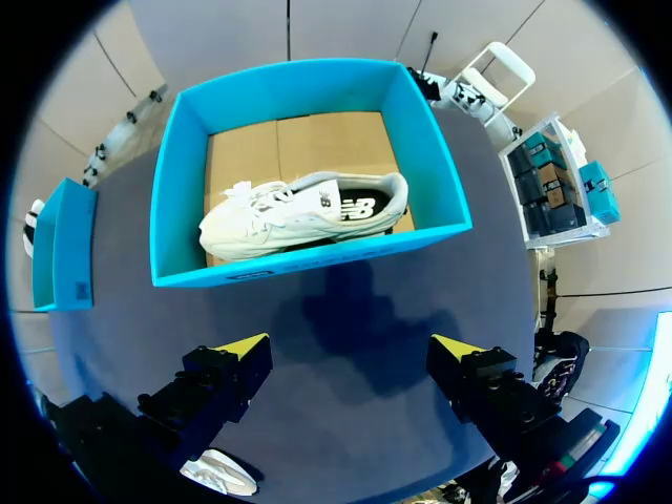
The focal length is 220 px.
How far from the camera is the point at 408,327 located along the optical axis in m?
0.349

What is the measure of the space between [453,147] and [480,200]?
133mm

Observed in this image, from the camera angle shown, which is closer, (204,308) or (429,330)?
(204,308)

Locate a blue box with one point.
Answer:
(58, 247)

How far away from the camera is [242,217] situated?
0.248 m

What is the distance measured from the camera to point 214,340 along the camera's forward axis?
11.66 inches

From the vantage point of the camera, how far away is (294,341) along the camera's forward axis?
1.045 ft

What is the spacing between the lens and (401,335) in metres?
0.346

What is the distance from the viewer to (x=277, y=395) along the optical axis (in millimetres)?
301

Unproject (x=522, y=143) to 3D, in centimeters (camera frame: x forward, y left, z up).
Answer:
(108.3, -125.1, 83.8)

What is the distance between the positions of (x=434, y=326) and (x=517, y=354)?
0.280 metres

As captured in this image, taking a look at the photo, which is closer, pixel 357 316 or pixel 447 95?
pixel 357 316

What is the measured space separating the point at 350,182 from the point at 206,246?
0.707 ft

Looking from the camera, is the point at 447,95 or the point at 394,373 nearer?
the point at 394,373

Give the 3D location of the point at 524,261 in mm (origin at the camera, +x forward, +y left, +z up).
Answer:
(412, -418, -9)

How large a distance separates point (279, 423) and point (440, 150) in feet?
1.631

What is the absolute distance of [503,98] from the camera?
3.433ft

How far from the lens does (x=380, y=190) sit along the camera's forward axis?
0.982 feet
